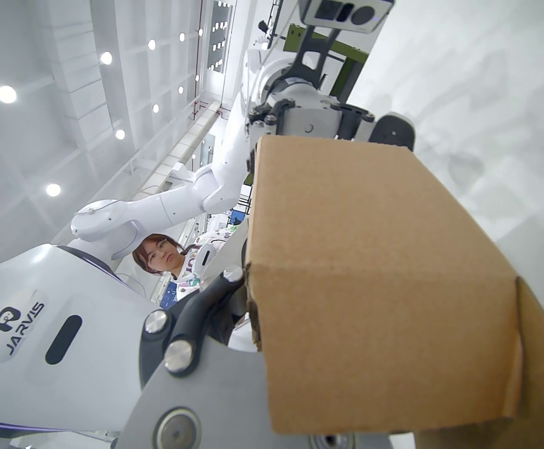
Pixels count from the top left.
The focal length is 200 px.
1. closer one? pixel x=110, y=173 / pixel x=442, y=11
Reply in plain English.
Pixel x=442, y=11 is nearer the lens.
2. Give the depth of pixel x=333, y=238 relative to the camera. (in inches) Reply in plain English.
Estimated at 2.3 inches.
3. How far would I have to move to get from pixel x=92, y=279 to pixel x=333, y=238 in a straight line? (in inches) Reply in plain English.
I get 17.6 inches.
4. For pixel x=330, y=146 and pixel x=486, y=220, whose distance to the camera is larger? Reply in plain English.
Pixel x=486, y=220 is more distant.
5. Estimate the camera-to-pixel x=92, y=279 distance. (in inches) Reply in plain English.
The depth is 13.2 inches.
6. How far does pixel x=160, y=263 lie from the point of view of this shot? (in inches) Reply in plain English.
34.9 inches from the camera.
